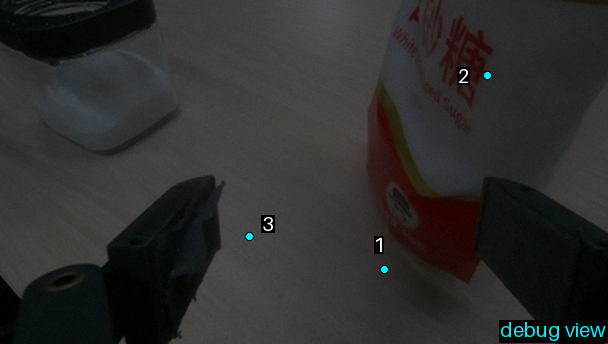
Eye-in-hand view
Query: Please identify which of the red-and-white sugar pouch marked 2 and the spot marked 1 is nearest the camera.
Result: The red-and-white sugar pouch marked 2.
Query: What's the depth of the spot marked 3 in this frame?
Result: Around 0.186 m.
